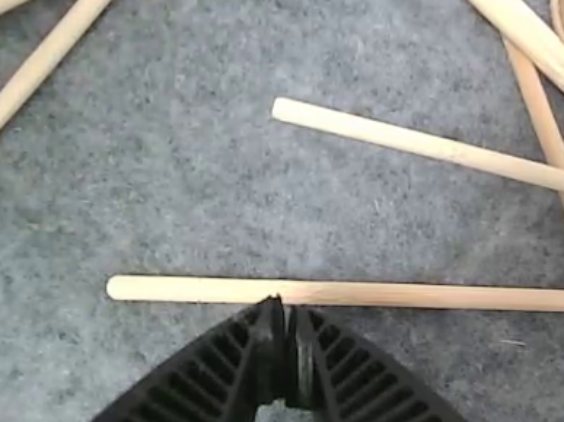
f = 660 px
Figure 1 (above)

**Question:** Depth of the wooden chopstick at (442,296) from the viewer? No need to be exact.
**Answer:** 16 centimetres from the camera.

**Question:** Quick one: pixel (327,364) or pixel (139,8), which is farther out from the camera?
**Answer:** Probably pixel (139,8).

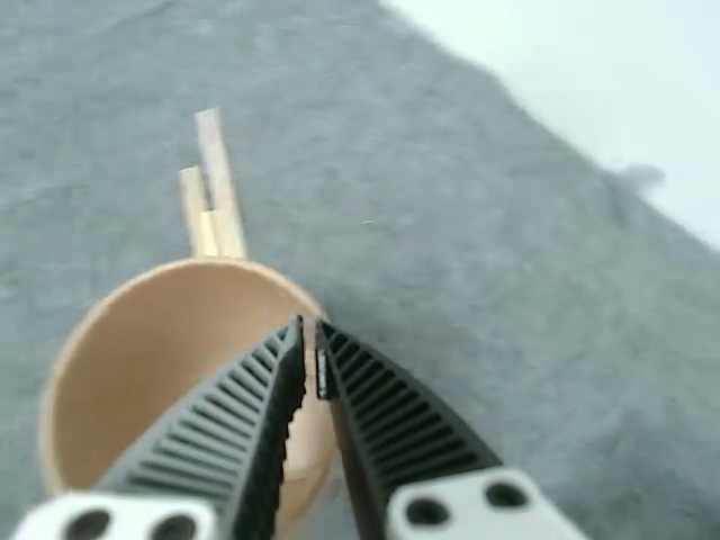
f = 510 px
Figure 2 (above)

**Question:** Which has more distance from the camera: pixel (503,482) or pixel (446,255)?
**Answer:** That's pixel (446,255).

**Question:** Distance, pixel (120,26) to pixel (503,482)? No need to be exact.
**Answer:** About 30 centimetres, straight-line.

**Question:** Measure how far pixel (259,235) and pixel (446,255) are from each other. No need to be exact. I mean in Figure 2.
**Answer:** Approximately 10 centimetres.

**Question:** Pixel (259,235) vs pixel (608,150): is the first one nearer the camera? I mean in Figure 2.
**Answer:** Yes

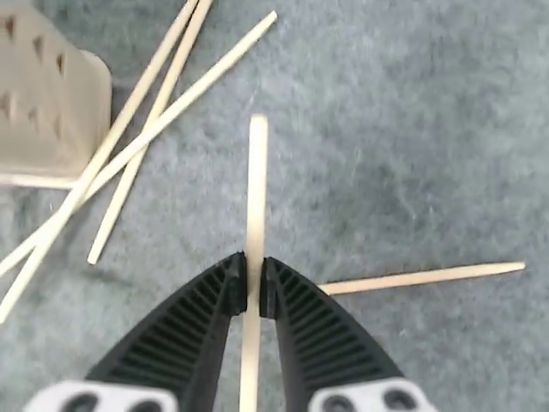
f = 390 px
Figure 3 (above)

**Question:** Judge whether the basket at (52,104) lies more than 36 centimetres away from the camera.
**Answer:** No

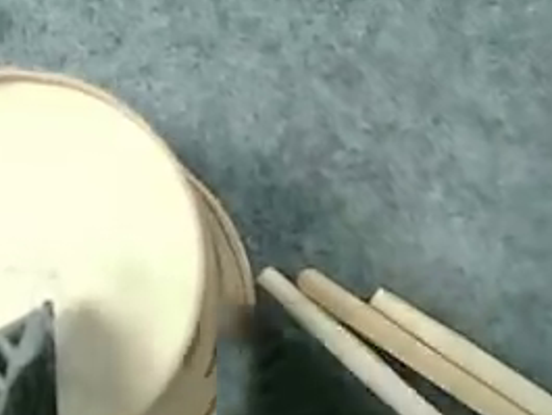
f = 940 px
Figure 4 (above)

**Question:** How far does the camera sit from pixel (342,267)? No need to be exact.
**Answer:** Roughly 20 centimetres.

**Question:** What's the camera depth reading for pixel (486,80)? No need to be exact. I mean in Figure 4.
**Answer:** About 21 centimetres.

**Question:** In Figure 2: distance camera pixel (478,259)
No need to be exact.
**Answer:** Estimated at 28 centimetres.

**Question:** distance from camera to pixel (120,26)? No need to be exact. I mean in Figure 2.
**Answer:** Looks like 28 centimetres.

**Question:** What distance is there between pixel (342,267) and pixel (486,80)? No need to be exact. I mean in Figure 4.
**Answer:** ~5 centimetres

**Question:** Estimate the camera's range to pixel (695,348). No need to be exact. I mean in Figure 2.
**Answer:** Around 28 centimetres.

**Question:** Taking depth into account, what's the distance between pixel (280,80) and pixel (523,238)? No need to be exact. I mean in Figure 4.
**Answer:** Close to 6 centimetres.

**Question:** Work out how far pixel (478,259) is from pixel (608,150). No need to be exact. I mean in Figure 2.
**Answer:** Estimated: 14 centimetres.

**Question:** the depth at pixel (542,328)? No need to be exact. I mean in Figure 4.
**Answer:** Somewhere near 20 centimetres.

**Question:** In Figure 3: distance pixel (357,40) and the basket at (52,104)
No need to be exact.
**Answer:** Roughly 15 centimetres in a straight line.

